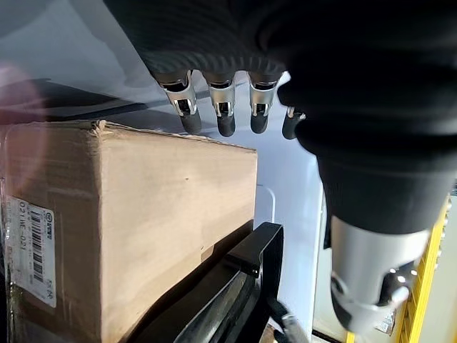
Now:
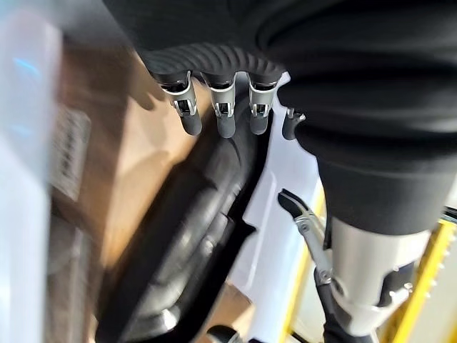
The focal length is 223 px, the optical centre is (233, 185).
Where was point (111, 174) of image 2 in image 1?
[92, 277]
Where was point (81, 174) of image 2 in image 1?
[56, 277]
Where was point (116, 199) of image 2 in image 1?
[103, 305]
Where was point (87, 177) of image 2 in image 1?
[64, 281]
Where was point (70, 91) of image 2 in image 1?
[24, 182]
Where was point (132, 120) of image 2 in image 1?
[104, 210]
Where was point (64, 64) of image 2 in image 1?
[11, 151]
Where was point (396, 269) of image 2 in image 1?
on the gripper
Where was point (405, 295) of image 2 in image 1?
on the gripper
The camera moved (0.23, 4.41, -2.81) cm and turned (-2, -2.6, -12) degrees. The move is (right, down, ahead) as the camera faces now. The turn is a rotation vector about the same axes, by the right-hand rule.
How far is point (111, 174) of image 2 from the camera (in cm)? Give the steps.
Same point in image 1: (92, 277)
Lens distortion: small
Corrected for the turn = (92, 277) rotated by (2, 2.6, 12) degrees = (93, 237)
Shift in y = 237 − 174 = 63 px
Pixels from centre = 237 − 185 = 52 px
Depth = (focal length × move down − pixels from centre × move ahead) / shift = (223 × 4.41 − 52 × (-2.81)) / 63 = (983.43 − (-146.12)) / 63 = 1129.55 / 63 = 17.9 cm
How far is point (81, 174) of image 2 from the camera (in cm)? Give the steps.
Same point in image 1: (56, 277)
Lens distortion: small
Corrected for the turn = (56, 277) rotated by (2, 2.6, 12) degrees = (60, 229)
Shift in y = 229 − 174 = 55 px
Pixels from centre = 229 − 185 = 44 px
Depth = (focal length × move down − pixels from centre × move ahead) / shift = (223 × 4.41 − 44 × (-2.81)) / 55 = (983.43 − (-123.64)) / 55 = 1107.07 / 55 = 20.1 cm
